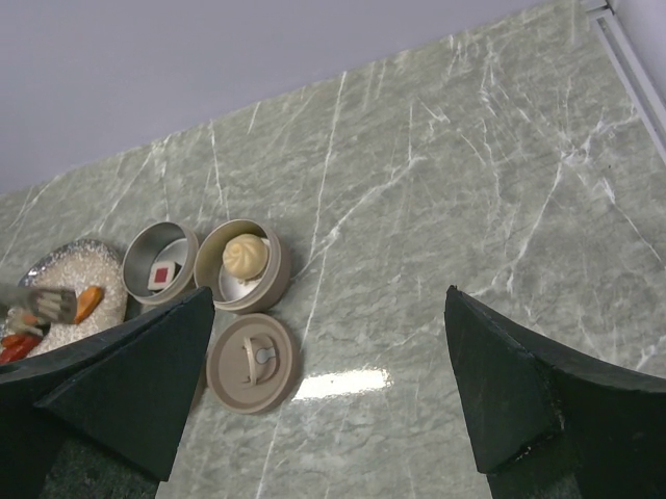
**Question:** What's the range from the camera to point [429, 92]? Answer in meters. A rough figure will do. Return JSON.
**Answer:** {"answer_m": 0.56}

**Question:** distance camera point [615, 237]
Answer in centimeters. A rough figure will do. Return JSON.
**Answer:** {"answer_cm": 41}

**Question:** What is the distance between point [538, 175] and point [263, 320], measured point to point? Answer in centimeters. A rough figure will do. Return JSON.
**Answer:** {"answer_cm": 36}

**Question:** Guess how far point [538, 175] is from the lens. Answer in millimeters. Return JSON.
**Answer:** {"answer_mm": 462}

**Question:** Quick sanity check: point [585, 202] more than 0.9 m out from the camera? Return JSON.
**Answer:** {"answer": false}

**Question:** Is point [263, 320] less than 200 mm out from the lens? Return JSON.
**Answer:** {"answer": false}

